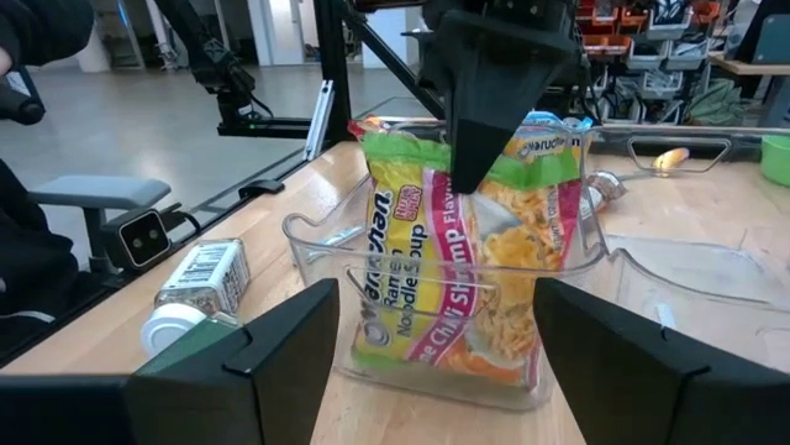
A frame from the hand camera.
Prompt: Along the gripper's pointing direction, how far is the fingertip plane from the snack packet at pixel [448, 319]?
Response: That'd be 0.076 m.

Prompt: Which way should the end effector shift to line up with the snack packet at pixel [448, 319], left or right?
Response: The answer is right.

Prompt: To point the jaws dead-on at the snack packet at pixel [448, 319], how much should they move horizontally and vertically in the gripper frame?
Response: It's 0.015 m right and 0.059 m down in the gripper's frame.

